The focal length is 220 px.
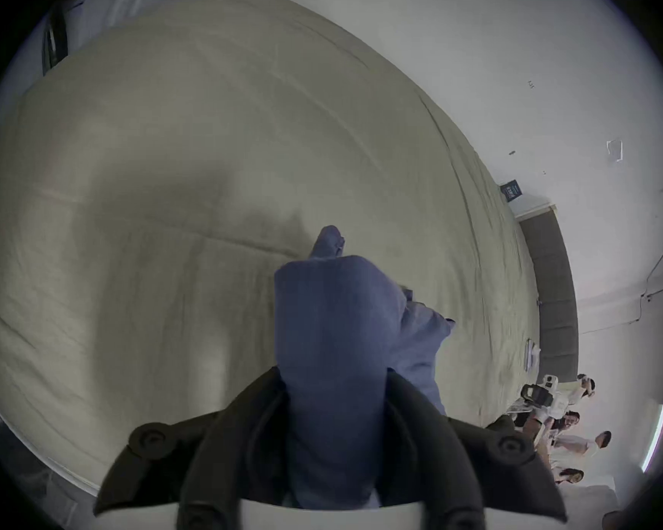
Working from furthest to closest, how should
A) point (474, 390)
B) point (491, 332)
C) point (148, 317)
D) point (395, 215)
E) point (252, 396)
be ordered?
point (491, 332) > point (474, 390) > point (395, 215) > point (148, 317) > point (252, 396)

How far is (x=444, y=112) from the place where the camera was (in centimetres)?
73.4

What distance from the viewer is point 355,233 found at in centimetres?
20.4

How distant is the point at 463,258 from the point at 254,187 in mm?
349

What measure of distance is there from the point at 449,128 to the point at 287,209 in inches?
29.66

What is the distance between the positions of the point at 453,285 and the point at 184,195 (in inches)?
13.46

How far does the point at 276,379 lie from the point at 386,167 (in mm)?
273

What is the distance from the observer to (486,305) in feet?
1.215

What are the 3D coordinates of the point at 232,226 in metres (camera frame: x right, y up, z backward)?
(-0.070, 0.027, -0.142)

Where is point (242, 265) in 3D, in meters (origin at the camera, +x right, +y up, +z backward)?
(-0.061, 0.000, -0.140)

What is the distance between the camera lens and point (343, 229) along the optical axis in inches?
7.80

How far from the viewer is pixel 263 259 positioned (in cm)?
15.1

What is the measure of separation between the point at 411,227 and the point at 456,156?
1.443ft

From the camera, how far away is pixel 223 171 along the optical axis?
145mm

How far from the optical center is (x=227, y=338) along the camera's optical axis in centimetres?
12.2

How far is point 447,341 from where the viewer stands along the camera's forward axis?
0.848 ft

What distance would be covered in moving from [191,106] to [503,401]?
2.943ft

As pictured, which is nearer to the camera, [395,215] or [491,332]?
[395,215]

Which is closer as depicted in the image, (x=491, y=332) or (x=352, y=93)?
(x=352, y=93)

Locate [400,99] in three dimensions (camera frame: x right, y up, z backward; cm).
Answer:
(15.9, 39.1, -39.3)

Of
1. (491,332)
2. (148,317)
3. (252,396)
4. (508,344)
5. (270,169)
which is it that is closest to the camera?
(252,396)

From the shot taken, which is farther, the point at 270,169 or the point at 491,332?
the point at 491,332

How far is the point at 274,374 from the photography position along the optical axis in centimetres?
8.6
